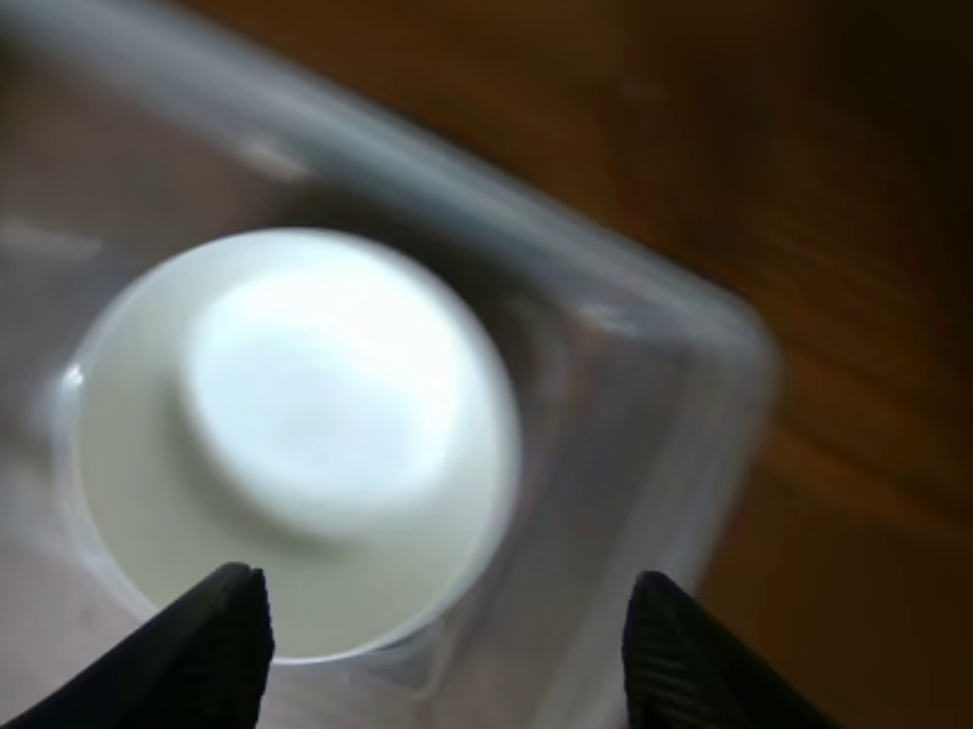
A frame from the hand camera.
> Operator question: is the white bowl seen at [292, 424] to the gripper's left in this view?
Yes.
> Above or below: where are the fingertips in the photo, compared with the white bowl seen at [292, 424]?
Below.
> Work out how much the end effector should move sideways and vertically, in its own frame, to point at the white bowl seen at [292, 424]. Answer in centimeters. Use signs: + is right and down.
(-5.2, 6.6)
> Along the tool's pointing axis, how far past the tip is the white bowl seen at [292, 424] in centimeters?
16.4
